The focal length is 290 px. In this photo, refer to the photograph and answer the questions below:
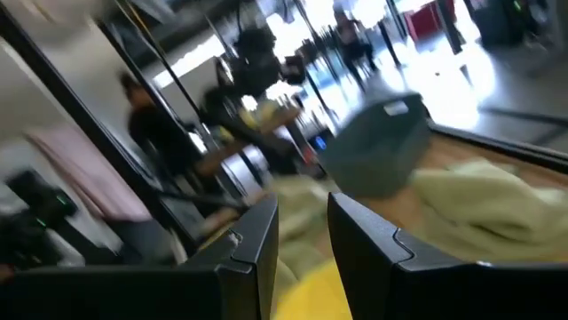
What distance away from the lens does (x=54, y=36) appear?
340.9 centimetres

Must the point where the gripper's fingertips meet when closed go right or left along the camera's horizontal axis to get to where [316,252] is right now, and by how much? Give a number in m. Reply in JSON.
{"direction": "right", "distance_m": 0.047}

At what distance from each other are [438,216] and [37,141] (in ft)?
13.290

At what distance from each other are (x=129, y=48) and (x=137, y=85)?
398mm

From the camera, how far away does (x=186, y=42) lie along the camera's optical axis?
3.883m

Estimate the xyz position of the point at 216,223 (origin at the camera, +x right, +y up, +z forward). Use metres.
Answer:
(-0.221, -0.215, 0.959)

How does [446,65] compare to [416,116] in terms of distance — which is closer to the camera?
[416,116]

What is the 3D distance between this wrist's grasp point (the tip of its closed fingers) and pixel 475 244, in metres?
0.383

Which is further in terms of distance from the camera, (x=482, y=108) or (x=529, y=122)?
(x=482, y=108)

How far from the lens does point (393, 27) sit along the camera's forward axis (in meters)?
4.315

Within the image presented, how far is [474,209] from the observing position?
388 millimetres

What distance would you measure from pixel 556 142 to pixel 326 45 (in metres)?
3.361

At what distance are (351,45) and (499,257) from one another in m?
4.559

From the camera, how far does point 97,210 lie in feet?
10.807

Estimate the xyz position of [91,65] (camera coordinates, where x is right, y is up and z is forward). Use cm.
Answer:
(-242.7, 118.1, 361.4)

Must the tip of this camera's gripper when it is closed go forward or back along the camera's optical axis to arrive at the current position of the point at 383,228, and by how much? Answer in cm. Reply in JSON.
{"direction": "back", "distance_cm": 3.4}

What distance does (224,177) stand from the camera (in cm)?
214.2

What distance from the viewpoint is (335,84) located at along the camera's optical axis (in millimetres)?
4438

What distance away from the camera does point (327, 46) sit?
14.607 feet

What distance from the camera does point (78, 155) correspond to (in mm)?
3414

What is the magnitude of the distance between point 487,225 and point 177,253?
739mm

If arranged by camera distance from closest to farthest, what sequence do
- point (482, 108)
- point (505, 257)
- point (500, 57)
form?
point (505, 257) < point (482, 108) < point (500, 57)

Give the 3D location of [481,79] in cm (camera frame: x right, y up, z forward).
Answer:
(202.5, 80.8, 291.9)

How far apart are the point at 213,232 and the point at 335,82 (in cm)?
392.1

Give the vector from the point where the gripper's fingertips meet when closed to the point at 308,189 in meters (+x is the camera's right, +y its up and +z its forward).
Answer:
(0.053, -0.060, 0.626)

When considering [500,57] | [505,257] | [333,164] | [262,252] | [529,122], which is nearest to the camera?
[262,252]

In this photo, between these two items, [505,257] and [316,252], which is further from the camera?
[316,252]
